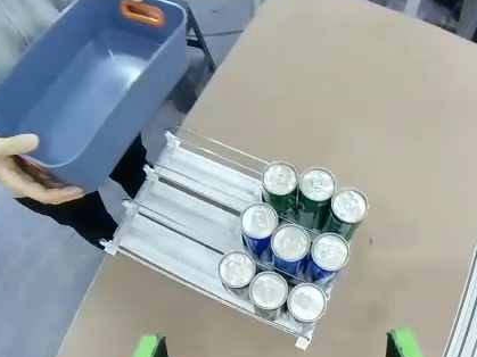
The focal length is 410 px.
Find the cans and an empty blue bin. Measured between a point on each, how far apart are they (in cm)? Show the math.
Cans: at (287, 250), depth ≈ 53.6 cm
Empty blue bin: at (83, 85), depth ≈ 54.6 cm
Offset in the image plane ≈ 38.7 cm
Depth offset = 54.6 - 53.6 = 1.0 cm
Total distance = sqrt(offset in the image plane^2 + depth offset^2) = sqrt(38.7^2 + 1.0^2) = 38.7 cm
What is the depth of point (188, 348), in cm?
62.5
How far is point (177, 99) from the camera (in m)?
1.765
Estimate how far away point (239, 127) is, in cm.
76.0
